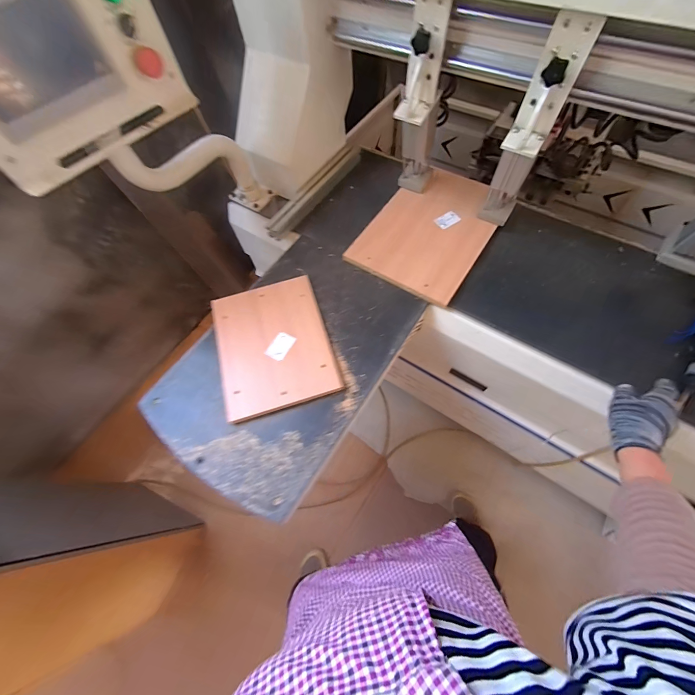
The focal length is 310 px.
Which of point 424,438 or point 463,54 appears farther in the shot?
point 424,438

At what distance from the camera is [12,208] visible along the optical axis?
854 millimetres

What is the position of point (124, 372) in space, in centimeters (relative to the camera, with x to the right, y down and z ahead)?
(-102.3, 11.6, 140.8)

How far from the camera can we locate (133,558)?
114.0 centimetres

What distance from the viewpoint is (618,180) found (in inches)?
50.90

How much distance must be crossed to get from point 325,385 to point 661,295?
80.5cm

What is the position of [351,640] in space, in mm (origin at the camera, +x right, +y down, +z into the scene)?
(3, 254, 265)

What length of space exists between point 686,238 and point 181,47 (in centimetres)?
147.8

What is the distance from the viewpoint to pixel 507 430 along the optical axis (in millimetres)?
1104

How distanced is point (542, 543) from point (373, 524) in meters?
0.695

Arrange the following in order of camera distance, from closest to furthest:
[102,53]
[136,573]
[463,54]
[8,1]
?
[8,1]
[102,53]
[463,54]
[136,573]

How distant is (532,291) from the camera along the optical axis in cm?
74.2

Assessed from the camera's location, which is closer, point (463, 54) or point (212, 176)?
point (463, 54)

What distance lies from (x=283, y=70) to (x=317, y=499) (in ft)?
4.823

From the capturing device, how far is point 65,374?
1241 mm

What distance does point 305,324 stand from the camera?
0.694 m

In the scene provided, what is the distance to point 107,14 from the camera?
0.472 meters

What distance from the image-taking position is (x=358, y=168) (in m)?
0.939

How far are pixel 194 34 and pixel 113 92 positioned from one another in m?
0.778

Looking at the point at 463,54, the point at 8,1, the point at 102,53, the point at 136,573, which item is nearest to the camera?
the point at 8,1

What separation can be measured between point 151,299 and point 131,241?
0.262m

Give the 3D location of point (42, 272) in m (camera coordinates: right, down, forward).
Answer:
(-0.970, -0.239, 0.975)

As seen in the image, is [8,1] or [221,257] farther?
[221,257]
